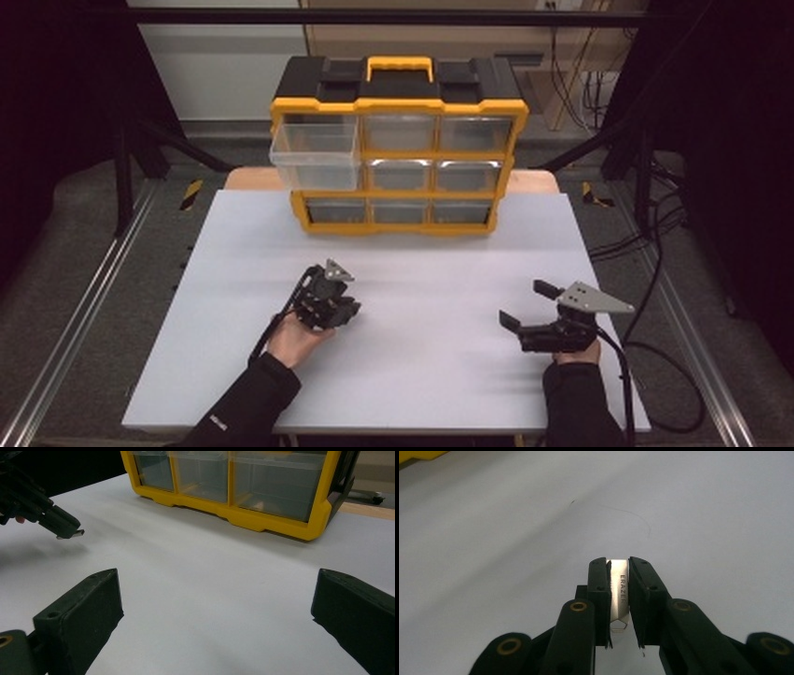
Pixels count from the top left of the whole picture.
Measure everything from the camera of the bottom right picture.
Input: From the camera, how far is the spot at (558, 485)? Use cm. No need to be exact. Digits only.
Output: 16
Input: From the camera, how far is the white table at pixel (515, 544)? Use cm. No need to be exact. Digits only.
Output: 14
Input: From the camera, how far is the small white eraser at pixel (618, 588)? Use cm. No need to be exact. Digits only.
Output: 9
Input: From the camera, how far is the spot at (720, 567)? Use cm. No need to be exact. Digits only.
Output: 14
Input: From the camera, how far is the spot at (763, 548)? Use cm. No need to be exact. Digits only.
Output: 15
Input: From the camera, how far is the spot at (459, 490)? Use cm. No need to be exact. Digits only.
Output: 16
